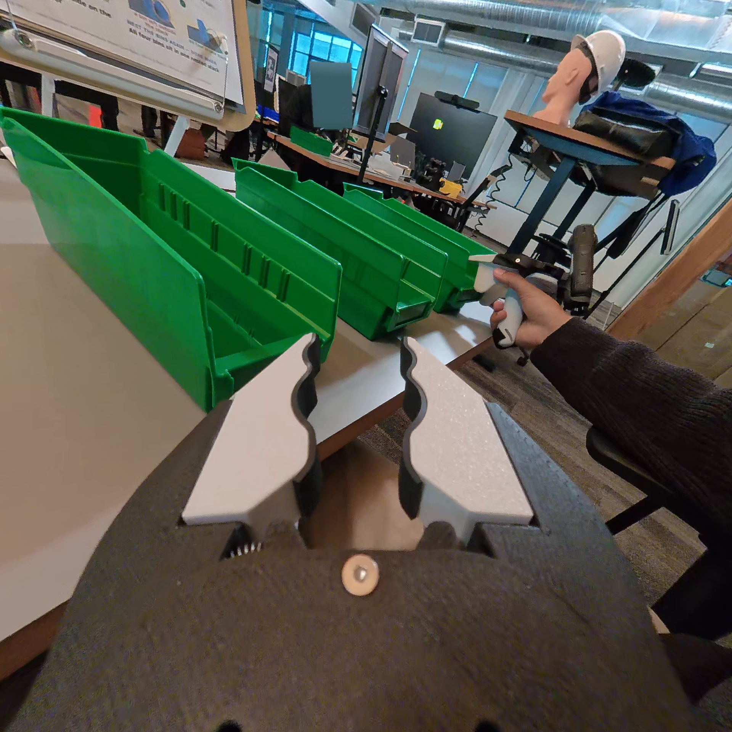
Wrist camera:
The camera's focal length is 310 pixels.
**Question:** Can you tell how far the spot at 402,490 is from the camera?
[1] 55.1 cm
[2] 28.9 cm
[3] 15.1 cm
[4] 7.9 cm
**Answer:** 4

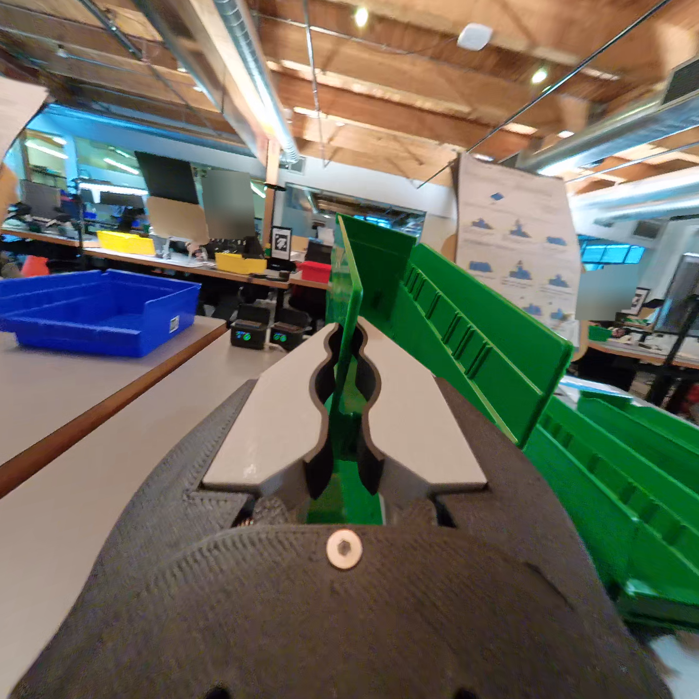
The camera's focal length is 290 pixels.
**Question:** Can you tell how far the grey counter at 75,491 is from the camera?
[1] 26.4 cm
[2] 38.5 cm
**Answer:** 1

